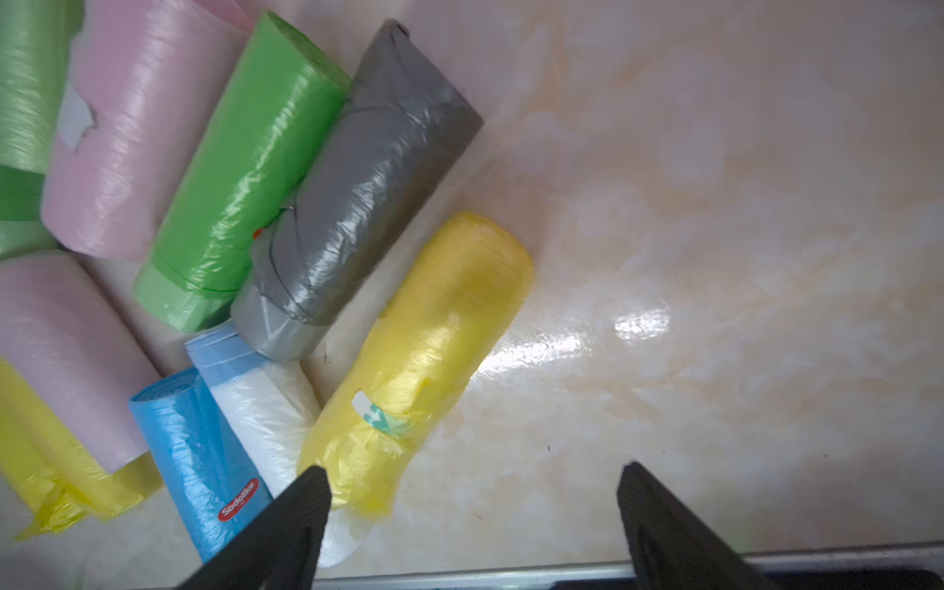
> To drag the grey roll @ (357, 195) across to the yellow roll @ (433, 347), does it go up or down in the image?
down
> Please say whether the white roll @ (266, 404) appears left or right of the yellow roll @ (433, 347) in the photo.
left
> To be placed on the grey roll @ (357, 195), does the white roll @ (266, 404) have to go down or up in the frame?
up
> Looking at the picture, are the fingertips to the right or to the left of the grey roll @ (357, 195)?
right
